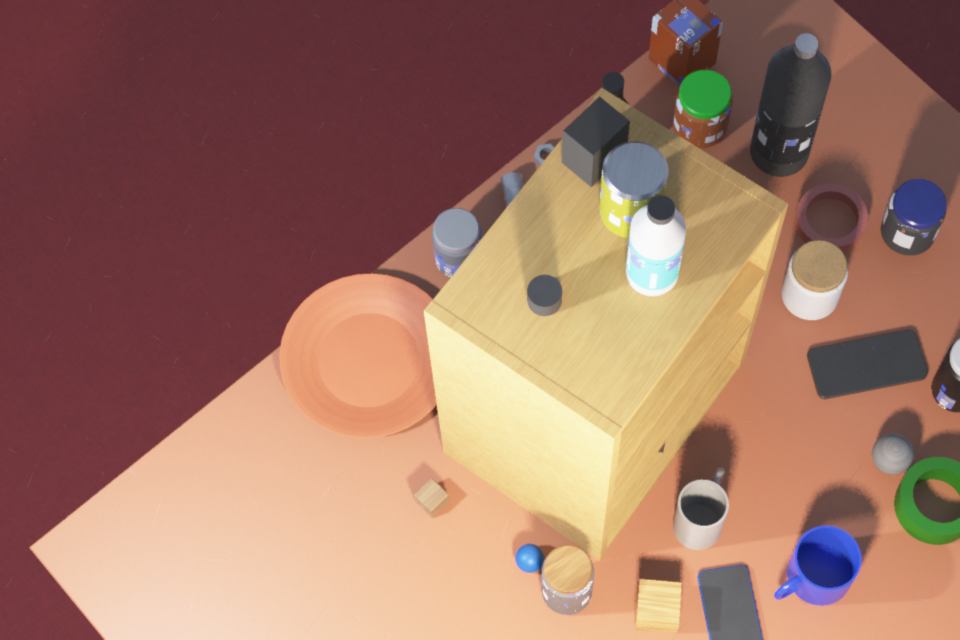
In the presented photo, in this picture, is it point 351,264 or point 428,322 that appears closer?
point 428,322

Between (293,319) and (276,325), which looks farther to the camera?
(276,325)

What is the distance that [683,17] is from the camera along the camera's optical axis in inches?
111.31

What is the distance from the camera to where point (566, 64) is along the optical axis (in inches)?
145.31

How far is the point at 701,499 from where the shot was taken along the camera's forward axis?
2651mm

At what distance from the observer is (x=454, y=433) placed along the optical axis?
8.512ft

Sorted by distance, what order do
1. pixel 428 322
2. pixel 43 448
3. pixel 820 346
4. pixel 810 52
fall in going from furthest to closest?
1. pixel 43 448
2. pixel 820 346
3. pixel 810 52
4. pixel 428 322

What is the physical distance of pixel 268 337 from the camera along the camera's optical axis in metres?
3.496

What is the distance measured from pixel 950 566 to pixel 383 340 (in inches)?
33.27

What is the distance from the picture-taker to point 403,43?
12.197 ft

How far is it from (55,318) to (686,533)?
1.421 m

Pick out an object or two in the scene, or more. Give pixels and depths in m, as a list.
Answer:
- jar [454,238]: 2.726 m
- cube [431,498]: 2.654 m

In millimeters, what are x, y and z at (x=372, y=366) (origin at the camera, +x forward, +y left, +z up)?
(2762, 153, -66)

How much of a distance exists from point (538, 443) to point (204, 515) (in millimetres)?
562

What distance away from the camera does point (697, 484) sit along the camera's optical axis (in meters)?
2.587

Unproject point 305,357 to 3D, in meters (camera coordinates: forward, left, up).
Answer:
(2.763, 0.248, -0.053)

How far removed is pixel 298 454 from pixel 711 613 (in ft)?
2.004

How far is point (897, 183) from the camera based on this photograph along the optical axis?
9.360 ft
